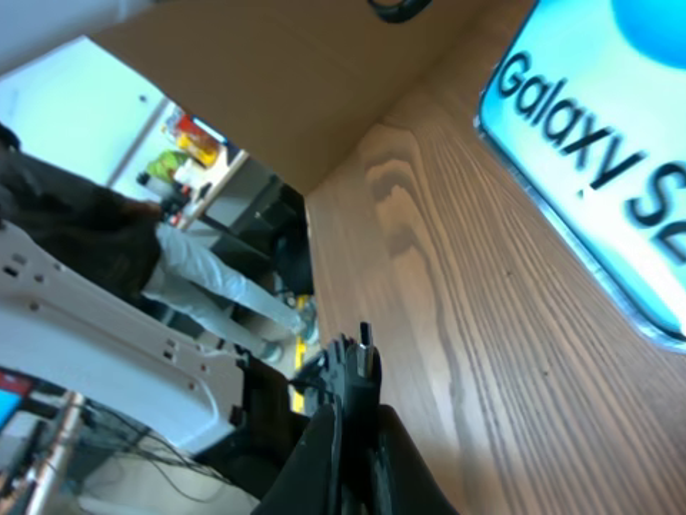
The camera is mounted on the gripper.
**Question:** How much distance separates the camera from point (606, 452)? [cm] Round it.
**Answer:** Around 29 centimetres.

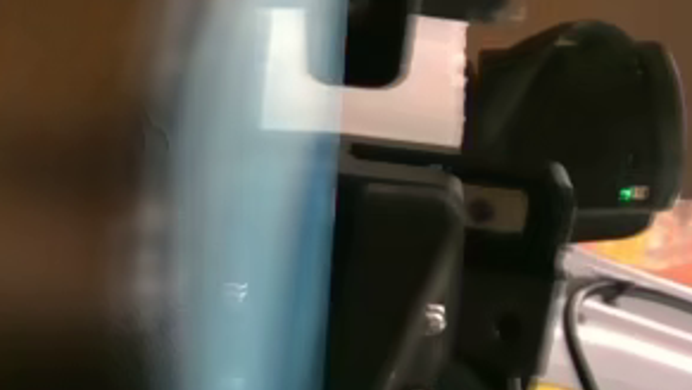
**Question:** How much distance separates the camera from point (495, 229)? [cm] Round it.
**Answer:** Around 18 centimetres.

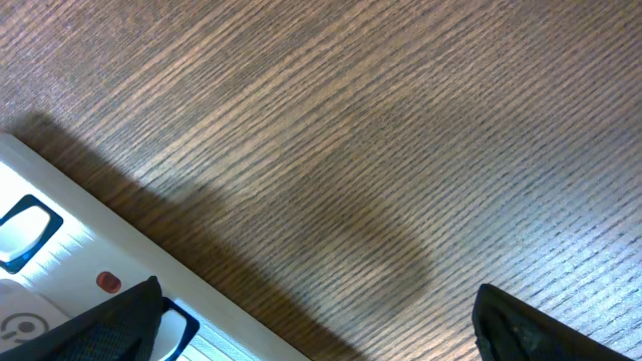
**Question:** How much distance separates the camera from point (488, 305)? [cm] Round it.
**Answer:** Around 9 centimetres.

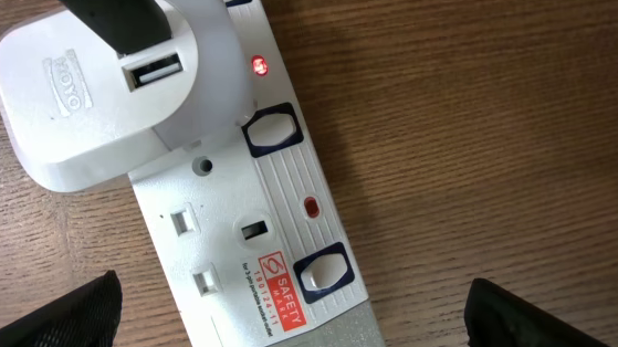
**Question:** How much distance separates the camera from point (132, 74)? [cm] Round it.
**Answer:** Around 9 centimetres.

